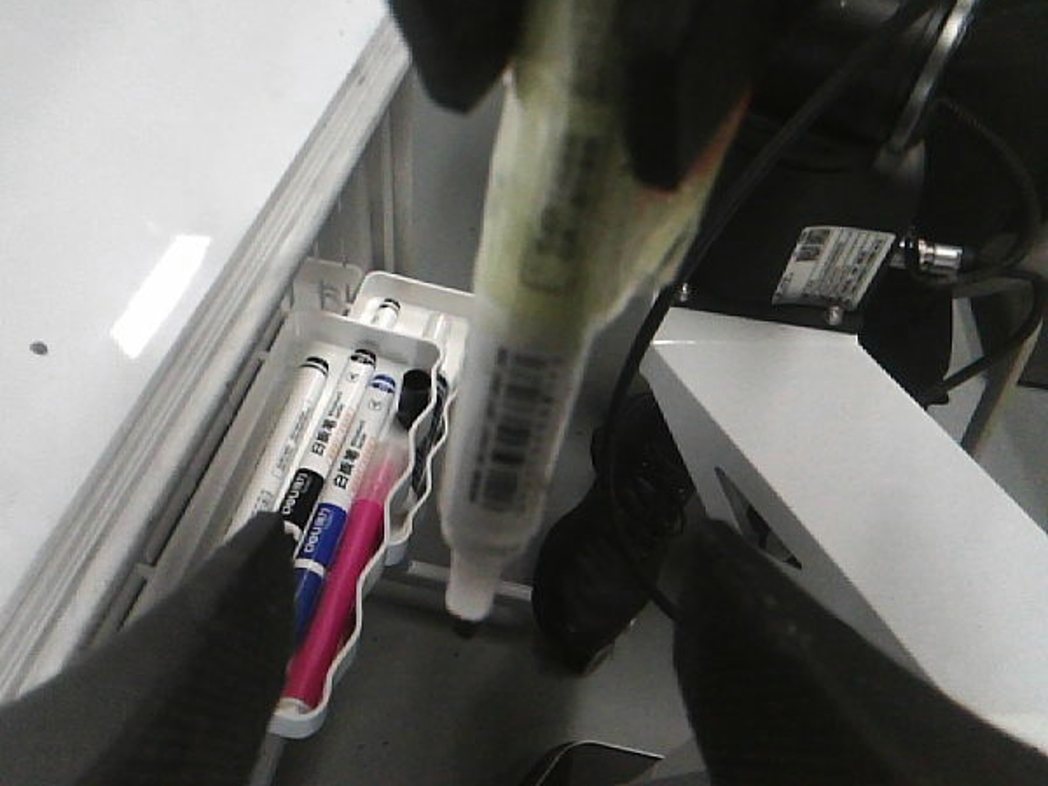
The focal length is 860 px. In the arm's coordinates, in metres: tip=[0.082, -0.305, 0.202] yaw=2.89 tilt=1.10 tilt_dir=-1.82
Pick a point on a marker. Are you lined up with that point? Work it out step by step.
Marker: at (311, 662)
Where the gripper would land if lowered straight down: (486, 576)
Offset right in the picture ≈ -0.058 m
Offset up in the picture ≈ 0.080 m (as if seen from straight overhead; perspective puts the point's pixel below the landing spot)
Picture right, in the arm's axes = (cos(yaw), sin(yaw)) = (cos(2.89), sin(2.89)) = (-0.969, 0.249)
Picture up, in the arm's axes = (-sin(yaw), cos(yaw)) = (-0.249, -0.969)
Move = offset right * picture right + offset up * picture up = -0.058 * (-0.969, 0.249) + 0.080 * (-0.249, -0.969) = (0.036, -0.092) m
Goal = tip + move = (0.082, -0.305) + (0.036, -0.092) = (0.118, -0.397) m
Length of the move = sqrt(0.036^2 + (-0.092)^2) = 0.099 m
Lined up (within 0.02 m)? 0.099 >= 0.02, so no
